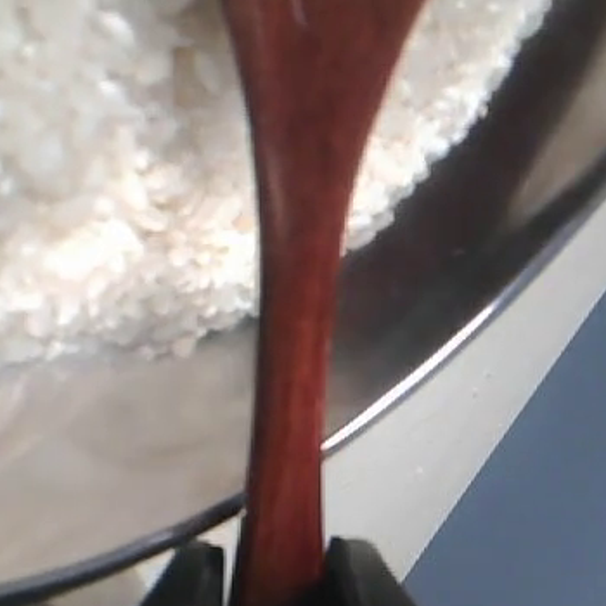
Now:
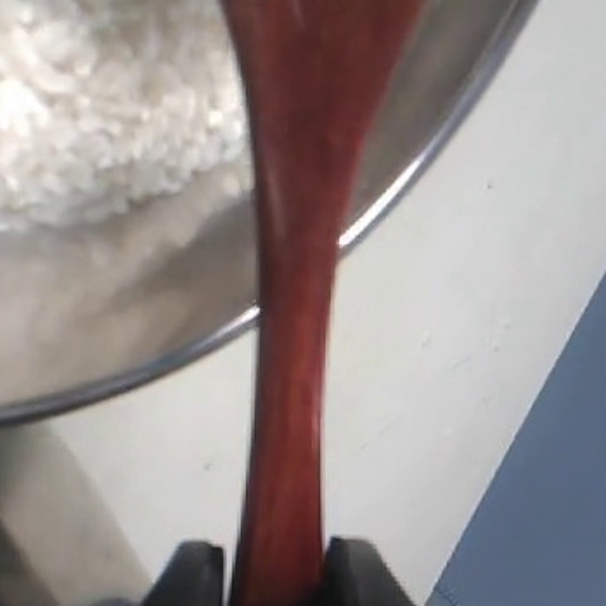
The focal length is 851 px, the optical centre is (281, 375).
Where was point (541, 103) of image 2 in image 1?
hidden
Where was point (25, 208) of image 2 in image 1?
[100, 332]
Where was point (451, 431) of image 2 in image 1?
[418, 466]
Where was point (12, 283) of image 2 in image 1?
[84, 411]
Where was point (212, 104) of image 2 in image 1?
hidden
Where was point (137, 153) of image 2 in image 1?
[219, 277]
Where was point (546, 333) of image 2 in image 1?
[518, 376]
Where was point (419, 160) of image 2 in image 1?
[499, 305]
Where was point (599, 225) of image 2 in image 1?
[583, 281]
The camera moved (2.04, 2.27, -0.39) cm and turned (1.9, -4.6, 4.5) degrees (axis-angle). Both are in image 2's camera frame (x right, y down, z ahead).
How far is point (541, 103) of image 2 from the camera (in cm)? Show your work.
Same point in image 1: hidden, so can't triangulate
Estimated depth ≈ 26.1 cm
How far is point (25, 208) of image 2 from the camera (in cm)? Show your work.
Same point in image 1: (100, 332)
Lens distortion: small
With the camera's turn undone = (100, 332) rotated by (-1.9, 4.6, -4.5) degrees = (169, 372)
Parallax in y = 372 - 208 = 164 px
Pixels from centre = 372 - 375 = -3 px
Depth = (focal length * move down - pixels from centre * move ahead) / parallax = (851 * 2.27 - (-3) * (-0.39)) / 164 = (1931.77 - 1.17) / 164 = 1930.6 / 164 = 11.8 cm
